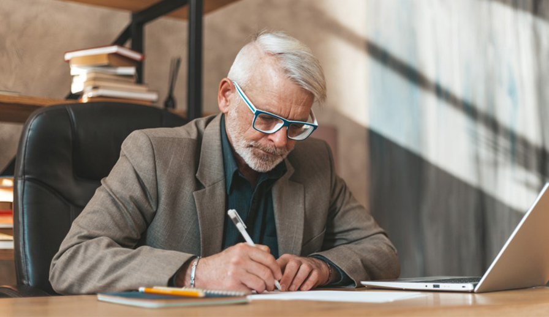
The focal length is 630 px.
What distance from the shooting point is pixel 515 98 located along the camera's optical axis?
2811mm

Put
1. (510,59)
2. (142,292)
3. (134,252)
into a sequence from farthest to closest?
(510,59)
(134,252)
(142,292)

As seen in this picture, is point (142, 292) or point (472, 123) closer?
point (142, 292)

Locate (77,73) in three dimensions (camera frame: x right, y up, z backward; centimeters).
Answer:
(-78, 34, -253)

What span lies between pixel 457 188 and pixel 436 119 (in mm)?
367

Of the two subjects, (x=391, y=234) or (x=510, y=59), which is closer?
(x=510, y=59)

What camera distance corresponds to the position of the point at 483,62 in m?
2.94

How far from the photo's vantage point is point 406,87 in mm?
3348

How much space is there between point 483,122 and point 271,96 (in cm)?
168

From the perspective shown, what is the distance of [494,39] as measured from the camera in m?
2.90

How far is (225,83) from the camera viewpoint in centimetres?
171

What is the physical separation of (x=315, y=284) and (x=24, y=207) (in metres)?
0.77

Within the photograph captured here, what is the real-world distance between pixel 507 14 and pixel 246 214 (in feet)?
5.93

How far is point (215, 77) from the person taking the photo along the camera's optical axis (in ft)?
10.9

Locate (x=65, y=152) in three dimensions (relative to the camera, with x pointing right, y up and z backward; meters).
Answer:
(-0.55, 0.02, -1.68)

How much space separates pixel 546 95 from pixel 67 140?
6.58 ft

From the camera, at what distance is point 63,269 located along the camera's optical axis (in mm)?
1339

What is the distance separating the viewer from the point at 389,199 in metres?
3.39

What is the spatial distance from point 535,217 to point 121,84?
177cm

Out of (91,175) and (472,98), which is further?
(472,98)

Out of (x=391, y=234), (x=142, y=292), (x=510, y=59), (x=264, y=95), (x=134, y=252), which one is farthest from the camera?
(x=391, y=234)

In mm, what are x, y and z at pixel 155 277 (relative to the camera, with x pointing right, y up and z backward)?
(-228, -229, -1221)

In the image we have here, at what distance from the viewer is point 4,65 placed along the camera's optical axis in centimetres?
268
